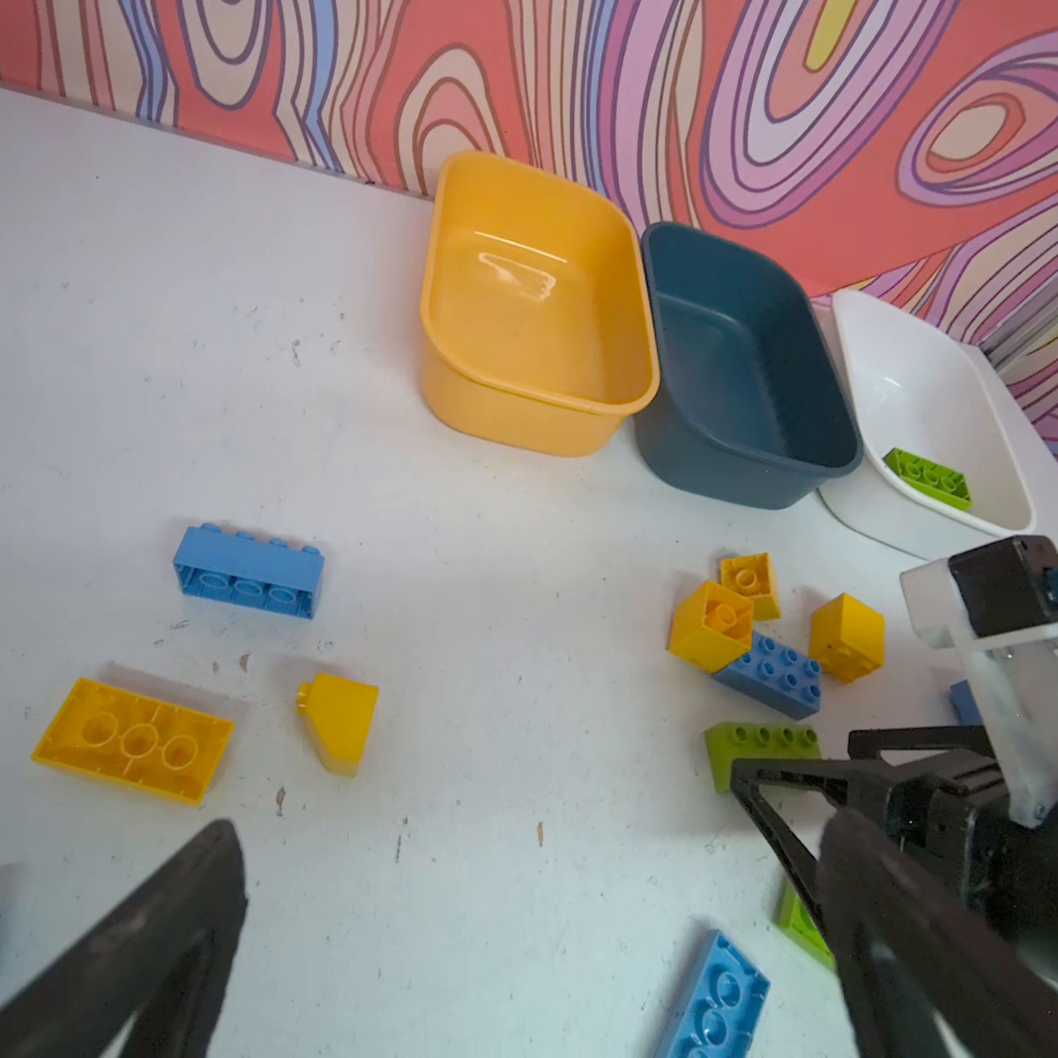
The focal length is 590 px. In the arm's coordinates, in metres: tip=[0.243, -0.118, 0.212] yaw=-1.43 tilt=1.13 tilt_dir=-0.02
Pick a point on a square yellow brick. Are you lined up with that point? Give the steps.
Square yellow brick: pixel (845, 644)
Going straight down, the gripper lands at: (355, 943)
Gap right in the picture ≈ 0.278 m
Gap up in the picture ≈ 0.150 m
Picture right, in the arm's axes = (cos(yaw), sin(yaw)) = (cos(-1.43), sin(-1.43)) = (0.140, -0.990)
Picture up, in the arm's axes = (-sin(yaw), cos(yaw)) = (0.990, 0.140)
Move = gap right × picture right + gap up × picture up = 0.278 × (0.140, -0.990) + 0.150 × (0.990, 0.140) = (0.187, -0.254) m
Target = tip + move = (0.243, -0.118) + (0.187, -0.254) = (0.430, -0.372) m
Length of the move = √(0.187² + (-0.254)²) = 0.315 m
Lined up (within 0.02 m)? 0.315 ≥ 0.02, so no
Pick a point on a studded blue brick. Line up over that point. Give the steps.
Studded blue brick: pixel (240, 570)
Going straight down, the gripper lands at: (355, 943)
Gap right in the picture ≈ -0.079 m
Gap up in the picture ≈ 0.133 m
Picture right, in the arm's axes = (cos(yaw), sin(yaw)) = (cos(-1.43), sin(-1.43)) = (0.140, -0.990)
Picture up, in the arm's axes = (-sin(yaw), cos(yaw)) = (0.990, 0.140)
Move = gap right × picture right + gap up × picture up = -0.079 × (0.140, -0.990) + 0.133 × (0.990, 0.140) = (0.121, 0.097) m
Target = tip + move = (0.243, -0.118) + (0.121, 0.097) = (0.364, -0.021) m
Length of the move = √(0.121² + 0.097²) = 0.155 m
Already lined up (within 0.02 m)? 0.155 ≥ 0.02, so no
